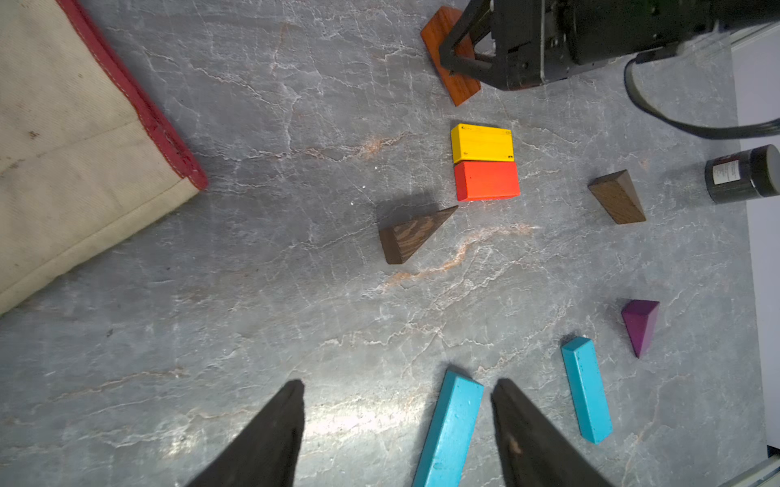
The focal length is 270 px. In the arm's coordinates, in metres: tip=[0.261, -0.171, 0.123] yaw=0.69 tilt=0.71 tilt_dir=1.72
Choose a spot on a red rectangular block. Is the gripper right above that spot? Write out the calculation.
Red rectangular block: at (486, 179)
Spot straight below the gripper: (331, 335)
Gap right in the image ~ 0.127 m
Gap up in the image ~ 0.117 m
Image right, in the arm's axes = (cos(yaw), sin(yaw)) = (cos(0.69), sin(0.69)) = (0.771, 0.637)
Image up, in the arm's axes = (-sin(yaw), cos(yaw)) = (-0.637, 0.771)
Move = gap right * image right + gap up * image up = 0.127 * (0.771, 0.637) + 0.117 * (-0.637, 0.771) = (0.023, 0.171) m
Goal = tip + move = (0.261, -0.171) + (0.023, 0.171) = (0.284, 0.000) m
Length of the move = sqrt(0.023**2 + 0.171**2) = 0.173 m
Lined up (within 0.02 m)? 0.173 >= 0.02, so no
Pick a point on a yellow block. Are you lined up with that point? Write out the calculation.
Yellow block: at (477, 143)
Spot straight below the gripper: (331, 335)
Gap right in the image ~ 0.119 m
Gap up in the image ~ 0.147 m
Image right, in the arm's axes = (cos(yaw), sin(yaw)) = (cos(0.69), sin(0.69)) = (0.771, 0.637)
Image up, in the arm's axes = (-sin(yaw), cos(yaw)) = (-0.637, 0.771)
Move = gap right * image right + gap up * image up = 0.119 * (0.771, 0.637) + 0.147 * (-0.637, 0.771) = (-0.002, 0.189) m
Goal = tip + move = (0.261, -0.171) + (-0.002, 0.189) = (0.259, 0.018) m
Length of the move = sqrt((-0.002)**2 + 0.189**2) = 0.189 m
Lined up (within 0.02 m)? 0.189 >= 0.02, so no
